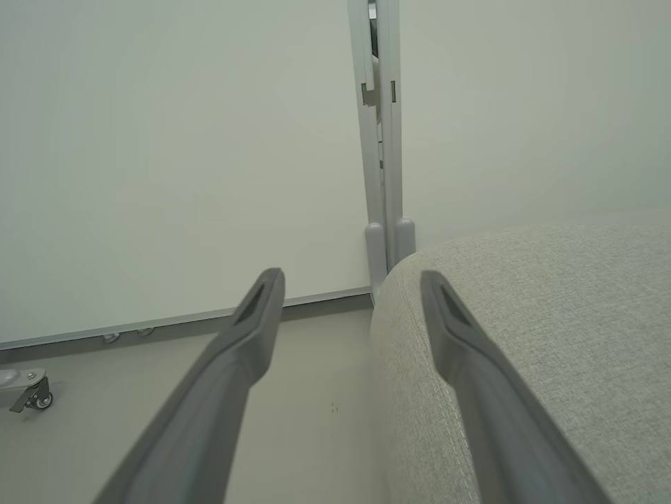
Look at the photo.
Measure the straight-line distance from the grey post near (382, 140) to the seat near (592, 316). 0.481 meters.
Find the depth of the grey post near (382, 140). 0.640 meters.
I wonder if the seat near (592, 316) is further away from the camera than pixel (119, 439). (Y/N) N.
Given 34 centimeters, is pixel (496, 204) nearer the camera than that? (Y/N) N.
